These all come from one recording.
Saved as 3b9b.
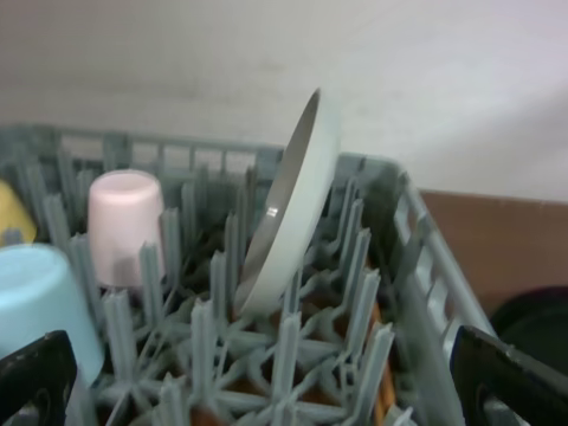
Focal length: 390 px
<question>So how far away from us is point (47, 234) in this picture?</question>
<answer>About 39.8 cm</answer>
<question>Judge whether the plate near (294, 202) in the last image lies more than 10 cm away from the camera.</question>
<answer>Yes</answer>
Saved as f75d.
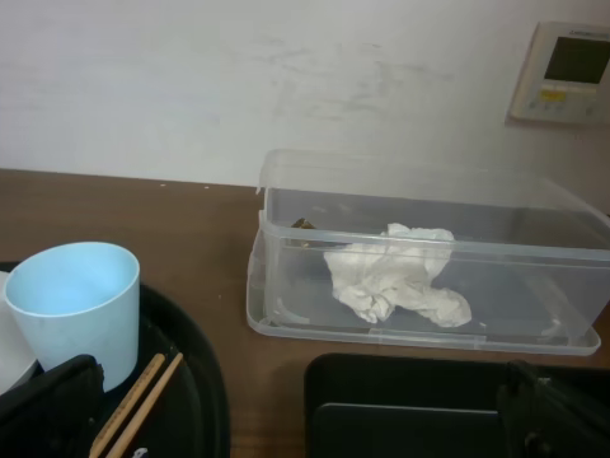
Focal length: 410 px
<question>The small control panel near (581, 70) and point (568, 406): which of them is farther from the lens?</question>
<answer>The small control panel near (581, 70)</answer>
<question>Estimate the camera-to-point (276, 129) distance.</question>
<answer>About 58.7 cm</answer>
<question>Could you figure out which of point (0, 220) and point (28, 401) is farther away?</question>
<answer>Point (0, 220)</answer>
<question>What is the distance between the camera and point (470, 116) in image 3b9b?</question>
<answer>About 57.4 cm</answer>
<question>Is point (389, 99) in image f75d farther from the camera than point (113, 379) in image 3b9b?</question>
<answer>Yes</answer>
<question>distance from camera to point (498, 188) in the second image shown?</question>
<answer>About 47.7 cm</answer>
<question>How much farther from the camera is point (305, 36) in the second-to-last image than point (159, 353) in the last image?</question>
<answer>20.9 cm</answer>
